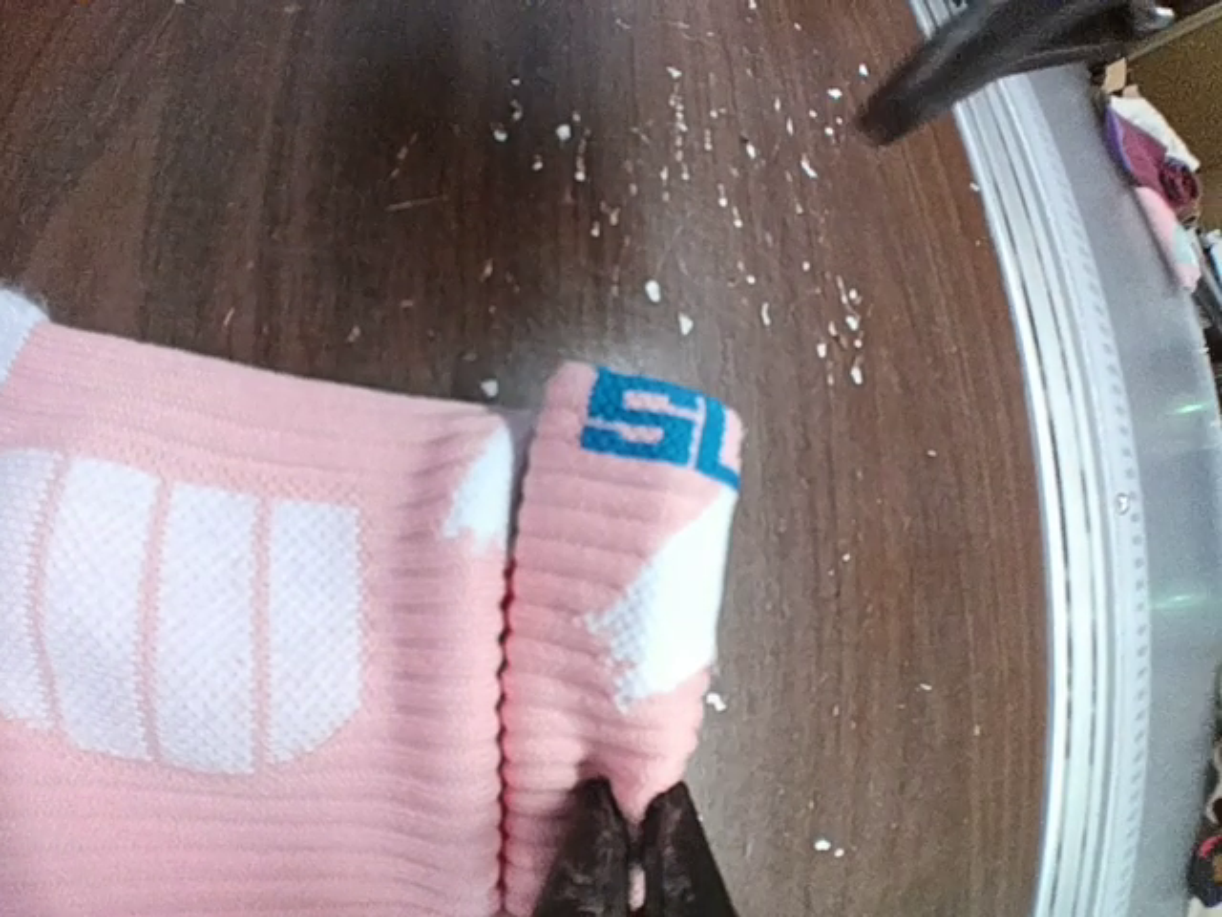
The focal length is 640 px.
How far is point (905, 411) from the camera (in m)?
0.164
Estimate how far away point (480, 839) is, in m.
0.082
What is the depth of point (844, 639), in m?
0.140
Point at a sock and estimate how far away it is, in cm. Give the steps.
Location: (631, 491)
Opposite edges: (510, 635), (712, 662)
Size in the image = sqrt((712 - 510)**2 + (662 - 635)**2) = 204 px
Actual size ~ 2.9 cm
Depth = focal length * actual size / size in the image = 640 * 2.9 / 204 = 9.1 cm
